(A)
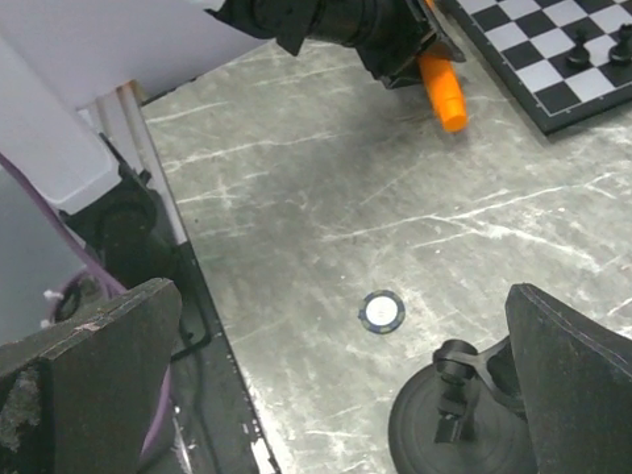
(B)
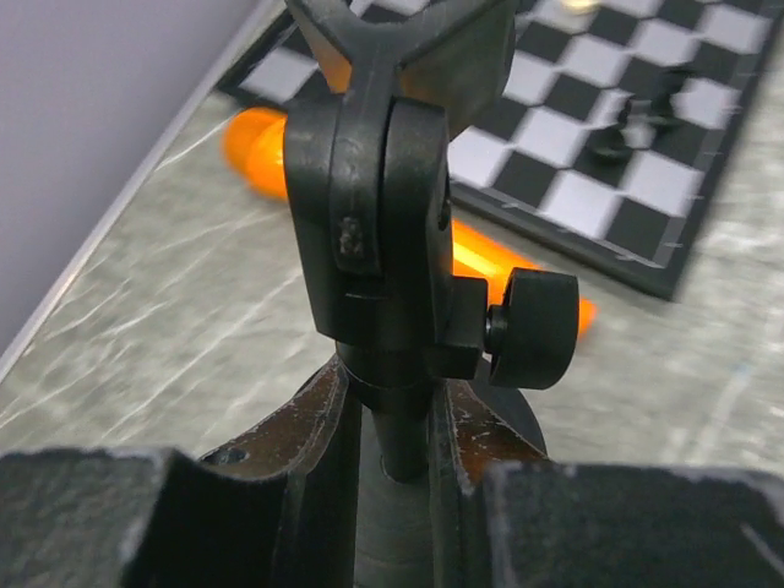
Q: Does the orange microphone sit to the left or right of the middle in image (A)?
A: right
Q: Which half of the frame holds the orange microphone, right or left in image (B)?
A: left
